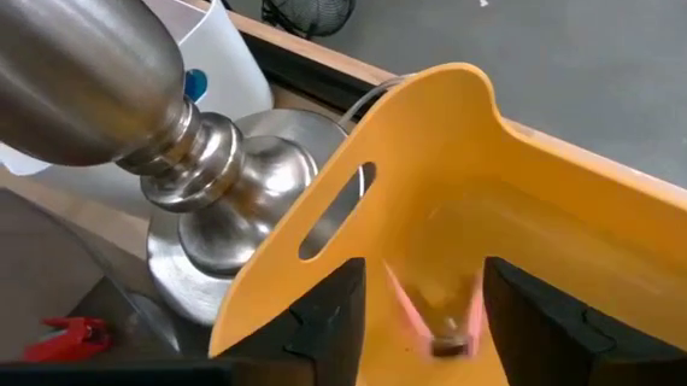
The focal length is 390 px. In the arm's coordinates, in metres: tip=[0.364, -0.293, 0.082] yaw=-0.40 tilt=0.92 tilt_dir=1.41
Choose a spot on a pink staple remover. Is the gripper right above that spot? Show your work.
Pink staple remover: pixel (450, 346)
Going straight down, the gripper lands at: (468, 331)
Error right in the image ≈ -0.008 m
Error up in the image ≈ -0.006 m
Image right, in the arm's axes = (cos(yaw), sin(yaw)) = (cos(-0.40), sin(-0.40)) = (0.921, -0.389)
Image up, in the arm's axes = (-sin(yaw), cos(yaw)) = (0.389, 0.921)
Move = error right × image right + error up × image up = -0.008 × (0.921, -0.389) + (-0.006) × (0.389, 0.921) = (-0.010, -0.002) m
Goal = tip + move = (0.364, -0.293) + (-0.010, -0.002) = (0.354, -0.295) m
Length of the move = √((-0.010)² + (-0.002)²) = 0.010 m
Lined up (within 0.02 m)? 0.010 < 0.02, so yes
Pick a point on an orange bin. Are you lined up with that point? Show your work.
Orange bin: pixel (579, 265)
Going straight down, the gripper lands at: (468, 331)
Error right in the image ≈ 0.051 m
Error up in the image ≈ 0.026 m
Image right, in the arm's axes = (cos(yaw), sin(yaw)) = (cos(-0.40), sin(-0.40)) = (0.921, -0.389)
Image up, in the arm's axes = (-sin(yaw), cos(yaw)) = (0.389, 0.921)
Move = error right × image right + error up × image up = 0.051 × (0.921, -0.389) + 0.026 × (0.389, 0.921) = (0.057, 0.004) m
Goal = tip + move = (0.364, -0.293) + (0.057, 0.004) = (0.421, -0.289) m
Length of the move = √(0.057² + 0.004²) = 0.057 m
Lined up (within 0.02 m)? 0.057 ≥ 0.02, so no
